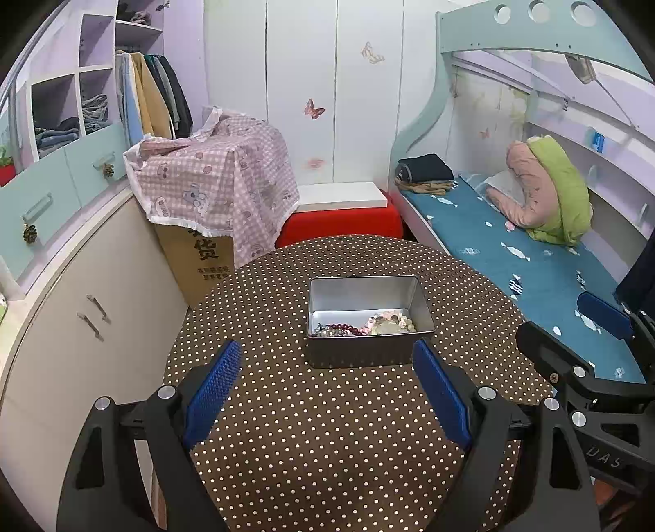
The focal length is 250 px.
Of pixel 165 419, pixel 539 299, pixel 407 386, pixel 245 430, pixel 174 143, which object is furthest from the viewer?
pixel 174 143

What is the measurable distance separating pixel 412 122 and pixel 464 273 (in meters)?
1.41

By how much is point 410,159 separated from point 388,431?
1573 mm

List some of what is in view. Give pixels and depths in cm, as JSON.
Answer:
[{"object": "brown polka-dot cloth", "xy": [348, 430], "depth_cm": 24.4}, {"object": "white board", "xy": [344, 197], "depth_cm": 146.1}, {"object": "pink checked cloth", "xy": [216, 180], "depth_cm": 76.6}, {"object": "open metal tin", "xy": [368, 295], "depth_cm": 34.8}, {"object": "jewelry", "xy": [368, 328], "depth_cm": 33.9}]

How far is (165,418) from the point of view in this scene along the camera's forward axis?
0.187ft

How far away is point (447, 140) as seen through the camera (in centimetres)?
146.4

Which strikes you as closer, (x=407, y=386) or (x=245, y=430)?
(x=245, y=430)

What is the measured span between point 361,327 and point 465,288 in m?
0.21

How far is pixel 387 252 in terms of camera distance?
19.20 inches

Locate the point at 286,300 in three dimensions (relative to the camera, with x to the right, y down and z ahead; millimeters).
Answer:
(-68, 41, 398)

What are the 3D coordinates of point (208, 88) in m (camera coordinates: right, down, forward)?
(-0.718, -1.106, 1.073)

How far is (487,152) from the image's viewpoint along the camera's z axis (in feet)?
4.91

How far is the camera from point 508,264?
2.991 ft

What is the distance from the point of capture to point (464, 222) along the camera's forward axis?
1.17 meters

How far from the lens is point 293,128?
136.2 centimetres

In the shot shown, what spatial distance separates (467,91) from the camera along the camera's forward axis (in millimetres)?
1204

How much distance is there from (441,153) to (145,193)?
177.9cm

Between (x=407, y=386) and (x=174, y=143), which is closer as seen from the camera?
(x=407, y=386)
